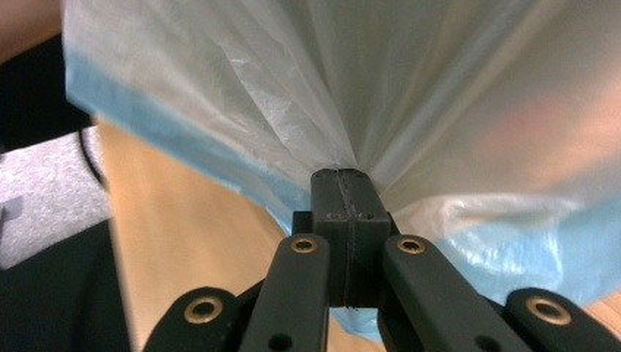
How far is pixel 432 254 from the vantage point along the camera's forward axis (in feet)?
0.224

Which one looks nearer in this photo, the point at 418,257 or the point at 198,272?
the point at 418,257

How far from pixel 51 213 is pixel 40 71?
50.4 cm

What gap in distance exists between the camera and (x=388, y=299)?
0.232 feet

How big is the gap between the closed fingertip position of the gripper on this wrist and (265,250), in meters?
0.099

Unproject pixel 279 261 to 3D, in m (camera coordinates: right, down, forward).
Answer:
(-0.006, 0.018, 0.066)

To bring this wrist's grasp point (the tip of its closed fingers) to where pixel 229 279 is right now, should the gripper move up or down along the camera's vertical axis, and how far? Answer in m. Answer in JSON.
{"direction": "down", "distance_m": 0.054}

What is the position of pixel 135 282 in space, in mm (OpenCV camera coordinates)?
(-105, 64, 191)

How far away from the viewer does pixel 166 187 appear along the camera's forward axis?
0.799 feet

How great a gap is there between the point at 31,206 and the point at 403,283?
1.553 meters

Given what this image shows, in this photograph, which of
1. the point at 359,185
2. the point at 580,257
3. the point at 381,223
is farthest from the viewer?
the point at 580,257

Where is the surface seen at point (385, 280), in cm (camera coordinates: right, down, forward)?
(1.8, 2.4, 7.3)

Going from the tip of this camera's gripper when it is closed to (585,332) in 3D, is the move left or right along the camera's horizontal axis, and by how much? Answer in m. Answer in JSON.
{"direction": "right", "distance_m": 0.033}

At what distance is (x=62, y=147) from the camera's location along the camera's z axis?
4.634ft

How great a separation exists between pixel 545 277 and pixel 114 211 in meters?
0.271

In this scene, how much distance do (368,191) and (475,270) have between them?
104mm

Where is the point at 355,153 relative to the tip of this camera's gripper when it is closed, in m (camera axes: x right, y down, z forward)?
(0.012, -0.017, 0.032)

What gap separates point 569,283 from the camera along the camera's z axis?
0.153 meters

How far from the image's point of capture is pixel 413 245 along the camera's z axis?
0.241ft

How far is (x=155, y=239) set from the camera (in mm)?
211

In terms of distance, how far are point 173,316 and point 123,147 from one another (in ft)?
0.905

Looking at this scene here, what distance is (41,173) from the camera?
4.279 feet

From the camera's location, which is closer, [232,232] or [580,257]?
[580,257]

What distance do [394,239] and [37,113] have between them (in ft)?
4.397

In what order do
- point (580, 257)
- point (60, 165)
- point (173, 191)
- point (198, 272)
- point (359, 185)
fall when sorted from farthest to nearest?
point (60, 165), point (173, 191), point (198, 272), point (580, 257), point (359, 185)

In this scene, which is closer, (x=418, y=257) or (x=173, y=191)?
(x=418, y=257)

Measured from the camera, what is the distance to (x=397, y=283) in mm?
63
